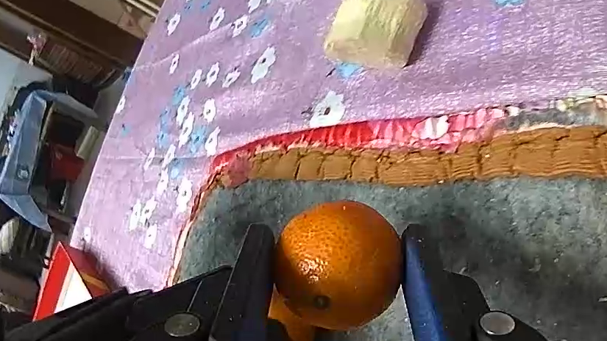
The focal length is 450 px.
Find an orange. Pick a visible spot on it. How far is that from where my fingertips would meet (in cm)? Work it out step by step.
Where the fingertips would meet: at (332, 249), depth ≈ 12.9 cm
Orange: at (339, 256), depth ≈ 10.6 cm
Ahead = object depth - fingertip depth = 10.6 - 12.9 = -2.3 cm
Right of the fingertips ≈ 0.1 cm
Down from the fingertips ≈ -0.5 cm
Distance = sqrt(ahead^2 + right^2 + down^2) = sqrt((-2.3)^2 + 0.1^2 + (-0.5)^2) = 2.4 cm
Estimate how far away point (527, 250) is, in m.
0.12
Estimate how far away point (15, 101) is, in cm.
407.6
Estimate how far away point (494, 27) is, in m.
0.17
